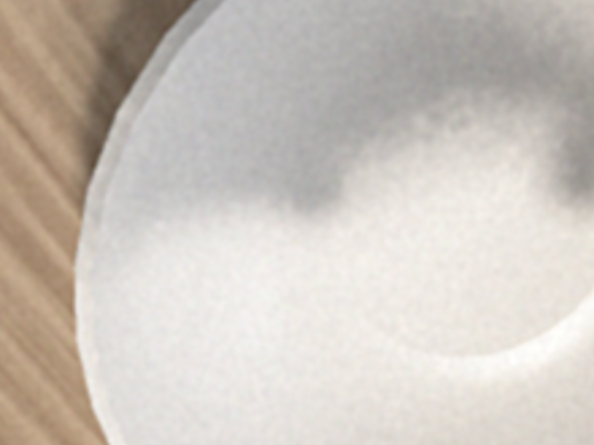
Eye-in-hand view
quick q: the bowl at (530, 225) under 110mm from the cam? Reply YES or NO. NO
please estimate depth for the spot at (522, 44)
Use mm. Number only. 193
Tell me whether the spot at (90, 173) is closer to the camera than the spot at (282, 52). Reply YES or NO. NO
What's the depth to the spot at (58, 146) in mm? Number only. 204
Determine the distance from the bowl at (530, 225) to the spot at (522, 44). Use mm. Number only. 44
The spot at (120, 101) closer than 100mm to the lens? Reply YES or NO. NO
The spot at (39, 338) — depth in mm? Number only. 222
